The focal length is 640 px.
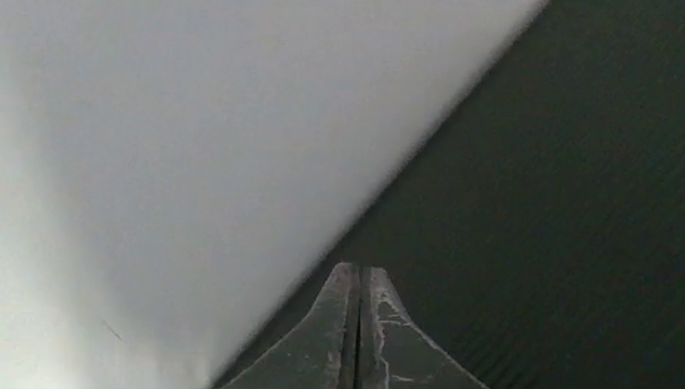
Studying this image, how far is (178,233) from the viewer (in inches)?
13.05

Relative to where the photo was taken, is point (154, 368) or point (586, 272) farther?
point (154, 368)

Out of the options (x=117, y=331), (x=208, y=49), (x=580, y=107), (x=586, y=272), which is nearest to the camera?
(x=586, y=272)

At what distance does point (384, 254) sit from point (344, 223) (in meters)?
0.06

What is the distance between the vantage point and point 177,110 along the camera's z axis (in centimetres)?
31.7

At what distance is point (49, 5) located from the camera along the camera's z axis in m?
0.30

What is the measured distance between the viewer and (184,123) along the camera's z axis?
0.32m

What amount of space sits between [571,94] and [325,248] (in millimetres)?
152

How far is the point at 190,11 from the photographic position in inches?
12.09

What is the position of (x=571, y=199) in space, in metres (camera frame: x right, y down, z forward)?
(0.076, 0.002, 0.209)

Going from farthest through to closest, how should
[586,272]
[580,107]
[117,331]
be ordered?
1. [117,331]
2. [580,107]
3. [586,272]

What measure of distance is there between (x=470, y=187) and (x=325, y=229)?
10.0 centimetres

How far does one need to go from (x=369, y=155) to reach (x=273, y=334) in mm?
106

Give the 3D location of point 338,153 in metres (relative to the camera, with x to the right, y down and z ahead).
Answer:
(-0.002, -0.021, 0.332)

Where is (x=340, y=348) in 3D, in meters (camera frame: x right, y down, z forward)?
(0.000, 0.023, 0.094)

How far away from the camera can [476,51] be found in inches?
12.96

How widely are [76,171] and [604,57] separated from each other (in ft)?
0.81

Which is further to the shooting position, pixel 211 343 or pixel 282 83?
pixel 211 343

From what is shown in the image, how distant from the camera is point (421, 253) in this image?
0.26m

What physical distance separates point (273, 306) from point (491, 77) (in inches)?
6.60

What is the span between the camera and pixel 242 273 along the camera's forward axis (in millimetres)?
340

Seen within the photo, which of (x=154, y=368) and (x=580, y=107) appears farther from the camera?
(x=154, y=368)

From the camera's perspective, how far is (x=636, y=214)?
0.598 feet
